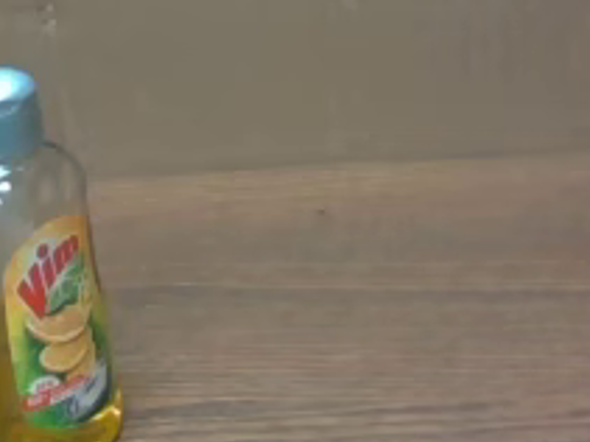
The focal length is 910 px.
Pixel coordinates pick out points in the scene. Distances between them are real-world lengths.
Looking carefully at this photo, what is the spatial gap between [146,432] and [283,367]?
0.074 meters

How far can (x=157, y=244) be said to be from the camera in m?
0.539

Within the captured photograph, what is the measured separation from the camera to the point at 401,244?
529 millimetres

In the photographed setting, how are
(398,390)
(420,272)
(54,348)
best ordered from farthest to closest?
(420,272) → (398,390) → (54,348)

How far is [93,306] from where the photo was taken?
1.144 feet

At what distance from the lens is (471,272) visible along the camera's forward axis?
1.637ft

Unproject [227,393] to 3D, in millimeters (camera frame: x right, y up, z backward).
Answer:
(-31, -77, -411)

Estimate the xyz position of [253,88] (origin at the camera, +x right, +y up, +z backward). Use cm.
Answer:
(-2.9, 8.6, -60.4)

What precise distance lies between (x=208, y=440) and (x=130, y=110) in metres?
0.291

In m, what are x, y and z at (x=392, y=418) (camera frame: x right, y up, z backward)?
(0.037, -0.081, -0.396)

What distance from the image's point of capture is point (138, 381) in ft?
1.375

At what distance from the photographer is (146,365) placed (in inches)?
16.95

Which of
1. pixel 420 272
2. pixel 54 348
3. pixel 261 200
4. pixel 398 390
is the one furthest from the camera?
pixel 261 200

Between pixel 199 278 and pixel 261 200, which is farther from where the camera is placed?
pixel 261 200

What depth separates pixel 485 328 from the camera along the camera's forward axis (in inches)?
17.89

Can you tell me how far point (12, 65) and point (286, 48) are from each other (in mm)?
182

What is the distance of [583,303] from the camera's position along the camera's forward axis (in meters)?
0.473

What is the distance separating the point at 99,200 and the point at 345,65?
17.9 cm

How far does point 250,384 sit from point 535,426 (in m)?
0.114

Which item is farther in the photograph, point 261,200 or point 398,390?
point 261,200

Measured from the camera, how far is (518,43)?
0.595m

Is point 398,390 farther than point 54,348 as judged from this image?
Yes

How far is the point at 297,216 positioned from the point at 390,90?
10.7 centimetres
